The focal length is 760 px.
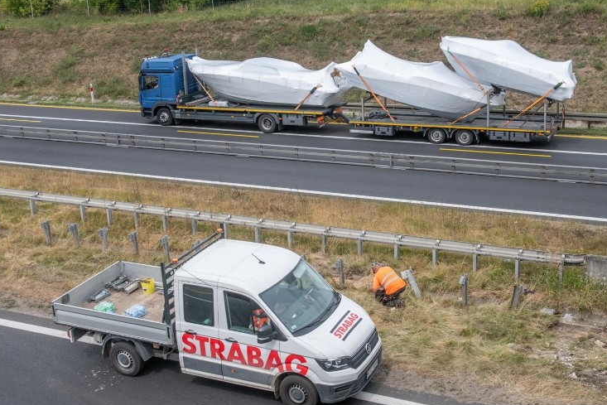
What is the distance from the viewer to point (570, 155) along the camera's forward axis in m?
24.2

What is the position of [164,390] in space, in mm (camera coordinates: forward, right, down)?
(10454, -1922, 2597)

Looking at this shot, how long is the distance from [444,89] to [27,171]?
1409cm

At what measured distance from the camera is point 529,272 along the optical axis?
13803mm

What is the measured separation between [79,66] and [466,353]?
37.0 meters

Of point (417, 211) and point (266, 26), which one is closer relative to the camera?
point (417, 211)

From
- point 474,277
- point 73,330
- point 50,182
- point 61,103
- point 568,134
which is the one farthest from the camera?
point 61,103

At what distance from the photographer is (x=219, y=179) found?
905 inches

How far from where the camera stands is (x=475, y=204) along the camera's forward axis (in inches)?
773

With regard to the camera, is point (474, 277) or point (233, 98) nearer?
point (474, 277)

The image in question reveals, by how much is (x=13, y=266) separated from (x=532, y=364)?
10149mm

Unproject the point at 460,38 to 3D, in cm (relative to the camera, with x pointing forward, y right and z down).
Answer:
(2604, 539, -562)

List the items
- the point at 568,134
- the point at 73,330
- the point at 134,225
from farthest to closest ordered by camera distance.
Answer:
the point at 568,134, the point at 134,225, the point at 73,330

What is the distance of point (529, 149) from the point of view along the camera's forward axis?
25.2m

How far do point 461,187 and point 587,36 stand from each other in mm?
17277

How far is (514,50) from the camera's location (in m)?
25.6

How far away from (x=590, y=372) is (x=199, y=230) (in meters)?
9.24

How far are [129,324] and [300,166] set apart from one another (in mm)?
13923

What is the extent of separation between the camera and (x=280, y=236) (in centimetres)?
1623

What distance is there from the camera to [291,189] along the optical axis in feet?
70.8

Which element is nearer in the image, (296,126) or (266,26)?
(296,126)

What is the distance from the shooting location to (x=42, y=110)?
36.9 m

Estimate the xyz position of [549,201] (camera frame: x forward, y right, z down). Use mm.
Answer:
(19580, 6323, -22)
